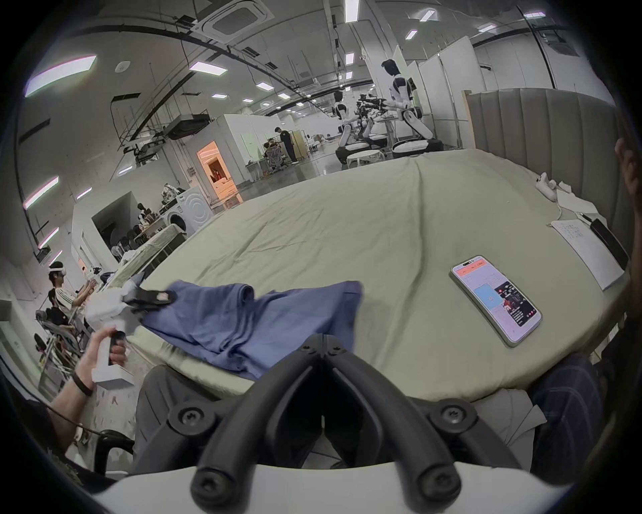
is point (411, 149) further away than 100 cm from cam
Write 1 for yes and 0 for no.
1
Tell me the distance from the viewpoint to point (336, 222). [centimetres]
50.0 cm.
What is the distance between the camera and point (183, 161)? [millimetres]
5868 mm.
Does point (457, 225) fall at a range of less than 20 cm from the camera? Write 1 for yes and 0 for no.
0
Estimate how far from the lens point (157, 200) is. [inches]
204.6 in.
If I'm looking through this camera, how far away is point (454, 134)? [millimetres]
2358 mm.
